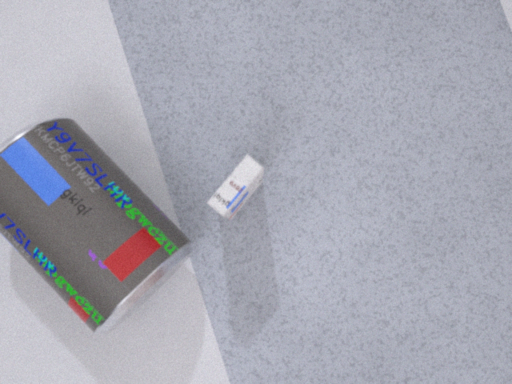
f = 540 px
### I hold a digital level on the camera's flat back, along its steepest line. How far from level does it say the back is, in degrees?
4

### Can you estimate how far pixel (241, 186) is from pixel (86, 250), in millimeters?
86

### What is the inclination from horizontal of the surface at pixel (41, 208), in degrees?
4

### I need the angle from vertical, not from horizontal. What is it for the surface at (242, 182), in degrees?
89

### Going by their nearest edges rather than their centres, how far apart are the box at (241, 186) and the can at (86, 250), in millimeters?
23

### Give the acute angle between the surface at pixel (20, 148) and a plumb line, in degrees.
74

